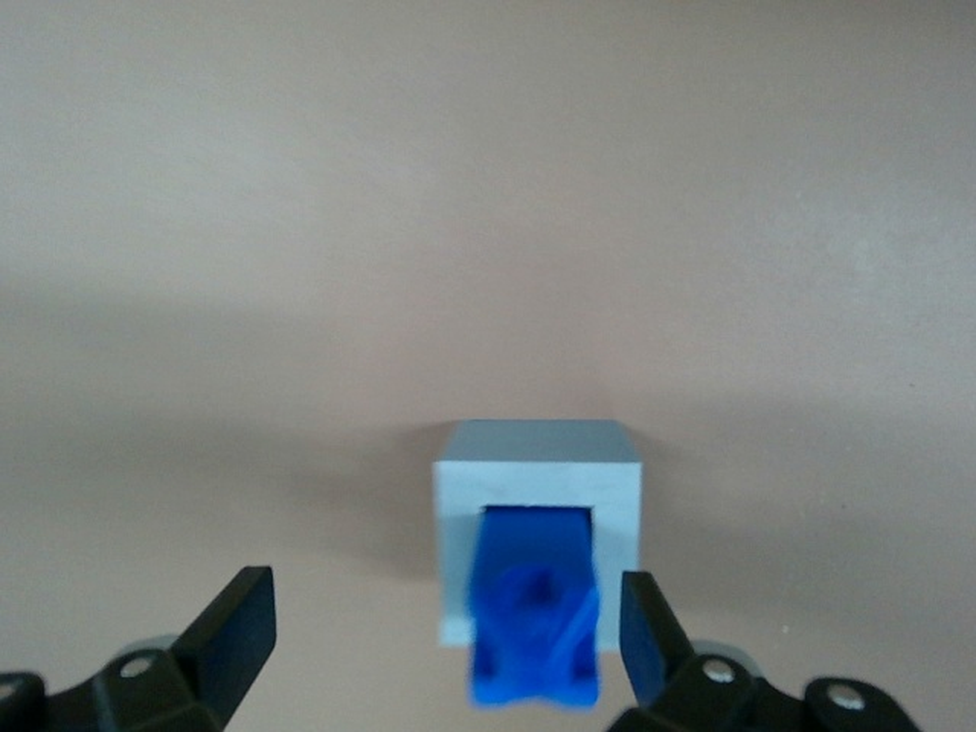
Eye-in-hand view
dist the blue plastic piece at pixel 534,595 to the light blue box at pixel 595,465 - 67 millimetres.
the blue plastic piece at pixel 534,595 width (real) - 46 millimetres.
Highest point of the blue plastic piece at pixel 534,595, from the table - 148 millimetres.
